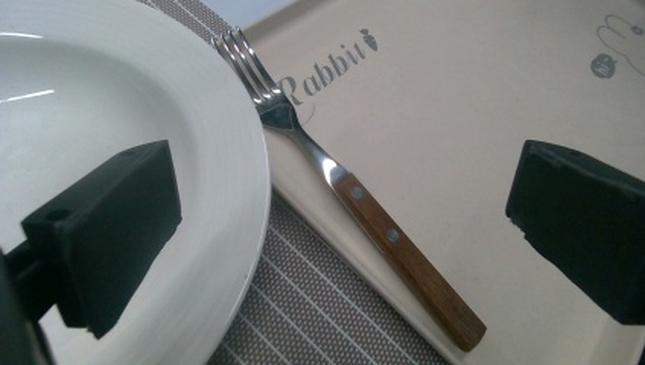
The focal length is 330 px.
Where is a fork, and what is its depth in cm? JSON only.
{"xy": [441, 301], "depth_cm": 15.2}
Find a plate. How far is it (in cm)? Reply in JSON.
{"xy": [117, 84], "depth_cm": 16.4}
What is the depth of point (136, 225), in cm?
7.0
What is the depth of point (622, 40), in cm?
28.0
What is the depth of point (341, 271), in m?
0.163
